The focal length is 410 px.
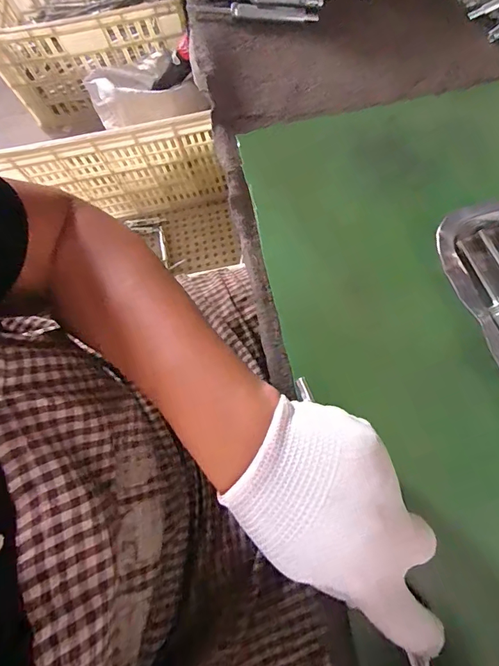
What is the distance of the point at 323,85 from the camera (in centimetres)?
38.4

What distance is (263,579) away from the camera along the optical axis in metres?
0.401

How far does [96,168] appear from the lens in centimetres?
85.1

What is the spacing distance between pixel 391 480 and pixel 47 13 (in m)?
1.420

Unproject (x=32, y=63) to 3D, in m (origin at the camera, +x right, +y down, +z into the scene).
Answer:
(-0.541, -0.679, 0.936)

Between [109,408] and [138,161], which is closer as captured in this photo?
[109,408]

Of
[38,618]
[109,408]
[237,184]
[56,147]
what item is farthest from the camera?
[56,147]

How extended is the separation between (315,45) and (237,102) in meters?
0.123

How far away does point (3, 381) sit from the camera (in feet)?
0.739

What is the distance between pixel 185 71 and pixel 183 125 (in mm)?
180

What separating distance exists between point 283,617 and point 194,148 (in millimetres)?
767

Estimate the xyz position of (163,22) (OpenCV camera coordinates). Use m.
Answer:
(-0.212, -0.759, 0.868)

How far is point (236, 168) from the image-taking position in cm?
37.2

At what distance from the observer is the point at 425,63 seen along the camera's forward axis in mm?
383

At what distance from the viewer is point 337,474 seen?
23.1 cm

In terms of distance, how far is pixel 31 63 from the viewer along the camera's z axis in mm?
935

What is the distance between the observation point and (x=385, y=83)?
379mm

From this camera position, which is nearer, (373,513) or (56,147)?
(373,513)

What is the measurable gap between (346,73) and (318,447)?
0.375 m

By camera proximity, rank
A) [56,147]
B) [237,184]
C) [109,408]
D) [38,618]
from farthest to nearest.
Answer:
[56,147], [237,184], [109,408], [38,618]

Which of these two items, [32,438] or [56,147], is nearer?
[32,438]

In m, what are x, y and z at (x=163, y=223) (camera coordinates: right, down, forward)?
(-0.210, -0.287, 1.004)

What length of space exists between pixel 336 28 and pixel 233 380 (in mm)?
416
